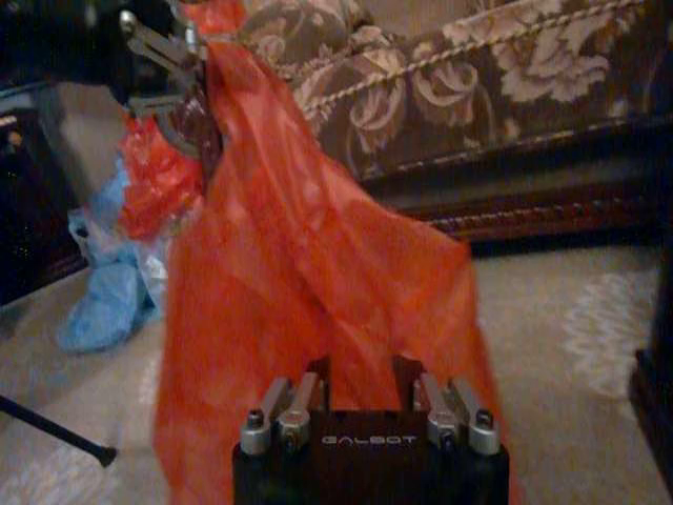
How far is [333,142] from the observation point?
0.843 meters

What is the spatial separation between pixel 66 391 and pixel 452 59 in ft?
4.028

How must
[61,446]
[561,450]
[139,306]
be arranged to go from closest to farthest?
[561,450]
[61,446]
[139,306]

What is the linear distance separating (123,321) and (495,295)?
1.126 meters

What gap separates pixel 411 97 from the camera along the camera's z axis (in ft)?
2.503

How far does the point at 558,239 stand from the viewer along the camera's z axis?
3.061 feet

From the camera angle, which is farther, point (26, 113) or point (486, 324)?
point (26, 113)

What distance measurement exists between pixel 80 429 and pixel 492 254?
3.723 ft

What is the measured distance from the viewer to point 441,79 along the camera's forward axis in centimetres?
73.6

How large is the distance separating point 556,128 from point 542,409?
0.413 m

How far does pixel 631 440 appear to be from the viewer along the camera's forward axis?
0.523 meters

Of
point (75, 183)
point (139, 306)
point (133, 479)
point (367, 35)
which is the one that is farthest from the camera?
point (75, 183)

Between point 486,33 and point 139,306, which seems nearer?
point 486,33

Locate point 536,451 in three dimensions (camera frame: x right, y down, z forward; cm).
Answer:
(31.7, 23.0, 54.3)

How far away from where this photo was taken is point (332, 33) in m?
0.992

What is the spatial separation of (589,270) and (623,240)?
0.137 meters

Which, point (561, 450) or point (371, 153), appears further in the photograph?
point (371, 153)

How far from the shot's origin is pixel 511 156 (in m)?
0.742

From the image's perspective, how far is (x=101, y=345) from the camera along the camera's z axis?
3.606 ft

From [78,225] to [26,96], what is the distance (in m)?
0.799

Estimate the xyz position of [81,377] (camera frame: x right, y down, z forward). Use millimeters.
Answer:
(-780, 266, 1030)

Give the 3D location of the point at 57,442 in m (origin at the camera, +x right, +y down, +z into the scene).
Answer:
(-0.684, 0.332, 0.827)

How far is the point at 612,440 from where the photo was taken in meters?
0.530
